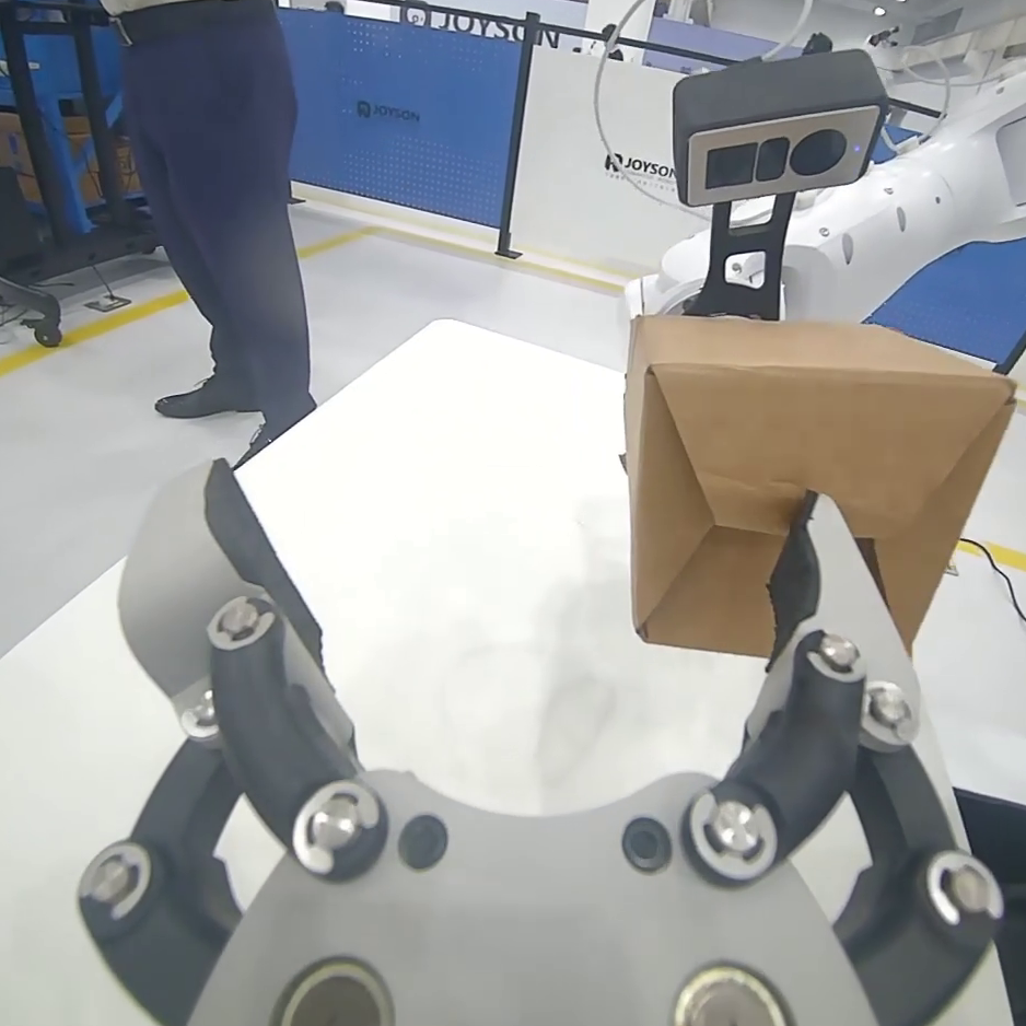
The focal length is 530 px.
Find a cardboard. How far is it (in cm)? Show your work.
Location: (743, 418)
Opposite edges: (630, 481), (974, 498)
Size in pixels = sqrt((974 - 630)^2 + (498 - 481)^2) = 344 px
True size: about 8.5 cm
Distance from the camera = focal length * true size / size in pixels = 530 * 8.5 / 344 = 13.1 cm
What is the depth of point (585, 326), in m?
2.539
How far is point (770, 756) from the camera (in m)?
0.070
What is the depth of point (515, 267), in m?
3.049
